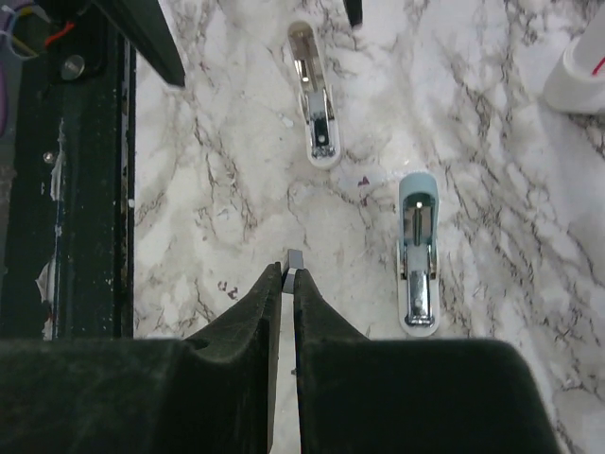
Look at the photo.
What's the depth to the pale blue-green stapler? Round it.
10 inches
